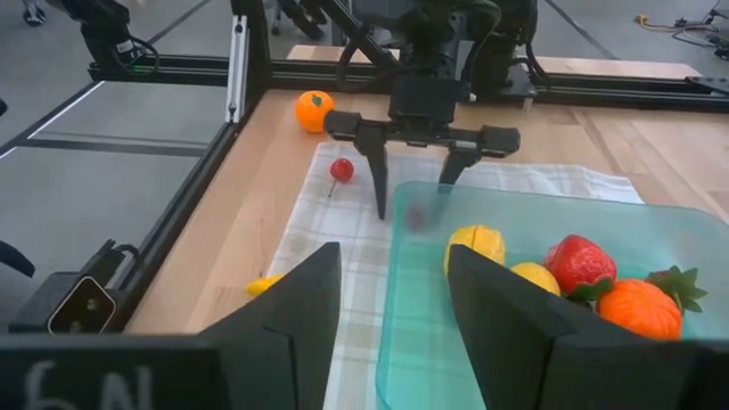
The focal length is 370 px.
1. Which object has the greater depth, the surface at x=449, y=313 or the surface at x=543, y=331?
the surface at x=449, y=313
2. From the camera, how far is the strawberry seen at x=580, y=262?
about 27.6cm
3. Please estimate how far the surface at x=91, y=182 lies from the strawberry seen at x=580, y=262.
about 202.4cm
